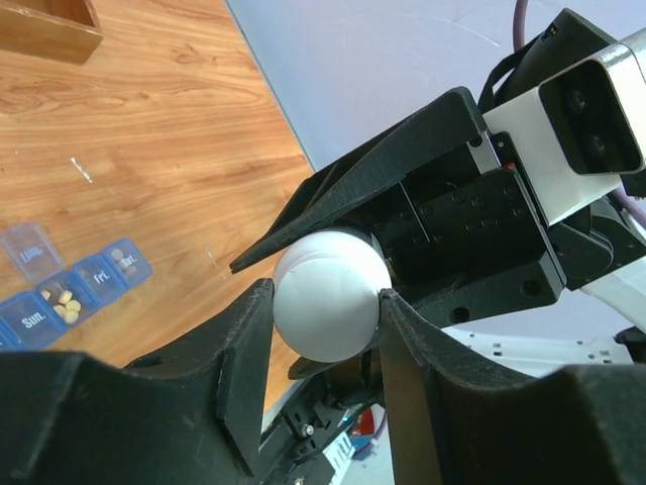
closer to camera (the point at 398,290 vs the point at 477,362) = The point at 477,362.
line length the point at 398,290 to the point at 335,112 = 58 cm.
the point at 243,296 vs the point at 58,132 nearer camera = The point at 243,296.
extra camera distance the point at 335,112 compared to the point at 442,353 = 64 cm.
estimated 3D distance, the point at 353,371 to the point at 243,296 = 36 cm.
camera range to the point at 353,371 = 46 cm.
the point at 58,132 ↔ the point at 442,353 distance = 39 cm.
